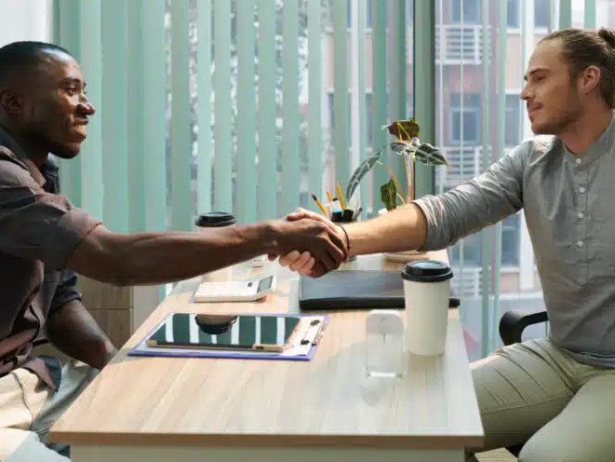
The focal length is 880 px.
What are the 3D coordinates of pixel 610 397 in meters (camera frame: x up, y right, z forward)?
(-0.31, 0.57, 1.66)

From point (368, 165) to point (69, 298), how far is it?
35.4 inches

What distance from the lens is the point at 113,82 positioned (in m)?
3.06

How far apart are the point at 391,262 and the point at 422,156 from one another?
1.12 feet

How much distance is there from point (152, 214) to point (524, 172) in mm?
1522

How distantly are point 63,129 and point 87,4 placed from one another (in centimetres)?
138

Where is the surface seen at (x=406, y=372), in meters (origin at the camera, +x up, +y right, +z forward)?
(-0.23, 0.16, 1.42)

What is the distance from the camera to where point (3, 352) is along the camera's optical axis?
1.67m

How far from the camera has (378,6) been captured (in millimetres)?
3014

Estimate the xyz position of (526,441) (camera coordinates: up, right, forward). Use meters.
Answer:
(-0.42, 0.43, 1.74)

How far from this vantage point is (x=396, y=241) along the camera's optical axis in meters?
2.03

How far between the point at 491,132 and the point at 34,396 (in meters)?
1.94

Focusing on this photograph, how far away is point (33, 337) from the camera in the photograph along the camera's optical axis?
179 cm

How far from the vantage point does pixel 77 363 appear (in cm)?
203

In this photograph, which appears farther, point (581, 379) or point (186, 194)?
point (186, 194)

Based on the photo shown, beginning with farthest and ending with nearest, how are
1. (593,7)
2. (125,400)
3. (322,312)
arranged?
(593,7), (322,312), (125,400)

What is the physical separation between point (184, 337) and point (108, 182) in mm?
1627

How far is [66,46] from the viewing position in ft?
9.95

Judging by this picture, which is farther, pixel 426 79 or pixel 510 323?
pixel 426 79

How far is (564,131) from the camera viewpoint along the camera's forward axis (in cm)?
193

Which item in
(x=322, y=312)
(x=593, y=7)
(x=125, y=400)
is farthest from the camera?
(x=593, y=7)

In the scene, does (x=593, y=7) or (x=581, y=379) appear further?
(x=593, y=7)

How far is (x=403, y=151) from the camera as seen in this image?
2289mm
